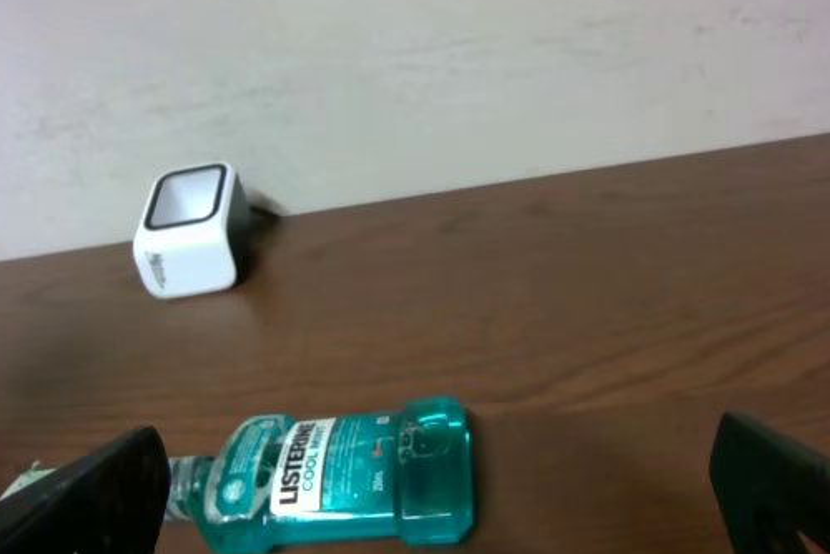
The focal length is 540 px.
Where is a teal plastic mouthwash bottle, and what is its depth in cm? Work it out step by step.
Pixel: (353, 476)
Opposite edges: (316, 420), (323, 541)
Span in pixels = sqrt((323 - 316)^2 + (541 - 420)^2) = 121 px
Actual span ≈ 5.9 cm
Distance = focal length * actual span / span in pixels = 540 * 5.9 / 121 = 26.3 cm
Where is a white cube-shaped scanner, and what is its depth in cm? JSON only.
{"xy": [193, 232], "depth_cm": 47.0}
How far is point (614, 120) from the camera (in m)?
0.559
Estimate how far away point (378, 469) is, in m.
0.251
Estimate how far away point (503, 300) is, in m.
0.415
